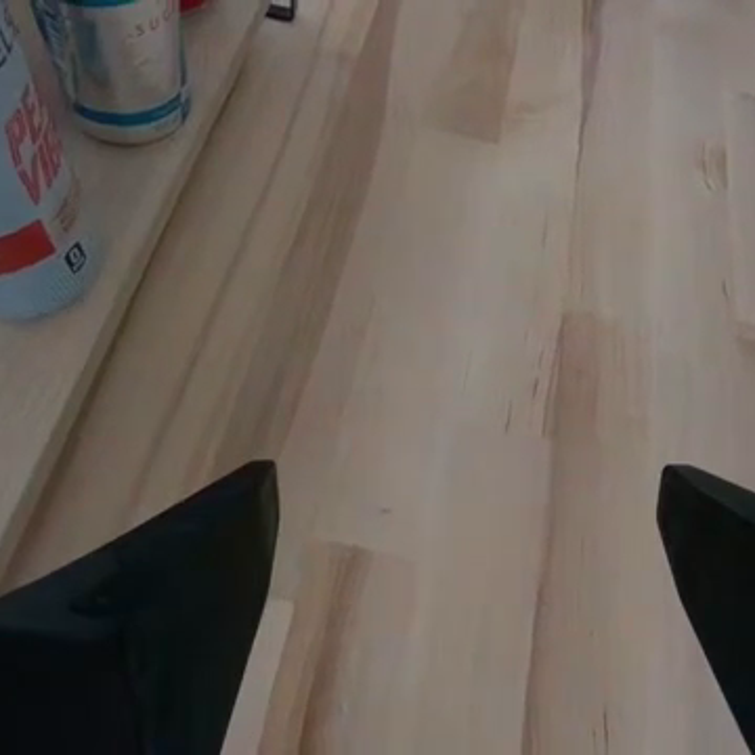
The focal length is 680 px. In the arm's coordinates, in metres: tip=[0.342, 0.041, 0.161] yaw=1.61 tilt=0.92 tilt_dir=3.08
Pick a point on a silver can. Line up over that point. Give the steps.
Silver can: pixel (114, 38)
Going straight down, the gripper lands at: (396, 676)
Error right in the picture: about -0.118 m
Error up in the picture: about 0.195 m
Picture right, in the arm's axes = (cos(yaw), sin(yaw)) = (cos(1.61), sin(1.61)) = (-0.039, 0.999)
Picture up, in the arm's axes = (-sin(yaw), cos(yaw)) = (-0.999, -0.039)
Move = error right * picture right + error up * picture up = -0.118 * (-0.039, 0.999) + 0.195 * (-0.999, -0.039) = (-0.190, -0.125) m
New position = tip + move = (0.342, 0.041) + (-0.190, -0.125) = (0.152, -0.084) m
Length of the move = sqrt((-0.190)^2 + (-0.125)^2) = 0.227 m
Lined up already (within 0.02 m)? 0.227 >= 0.02, so no
